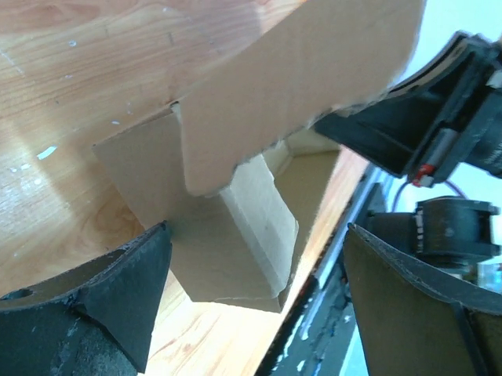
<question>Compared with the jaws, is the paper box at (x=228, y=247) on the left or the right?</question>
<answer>left</answer>
